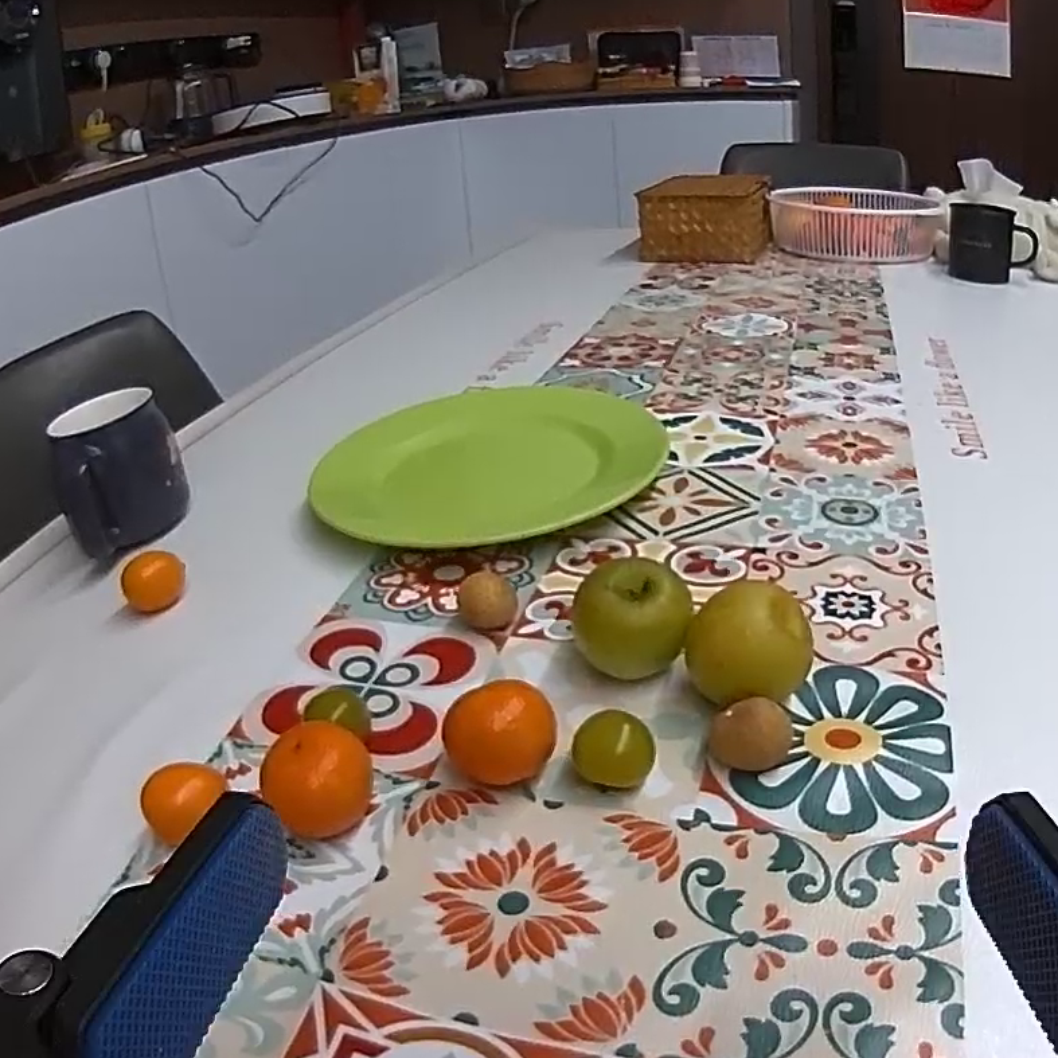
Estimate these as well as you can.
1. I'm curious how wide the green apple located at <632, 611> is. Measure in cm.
Around 4.6 cm.
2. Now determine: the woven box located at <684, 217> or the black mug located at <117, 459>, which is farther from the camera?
The woven box.
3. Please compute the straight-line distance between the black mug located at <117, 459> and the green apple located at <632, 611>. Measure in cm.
Around 34.3 cm.
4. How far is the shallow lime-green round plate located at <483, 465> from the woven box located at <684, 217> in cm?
Around 65.2 cm.
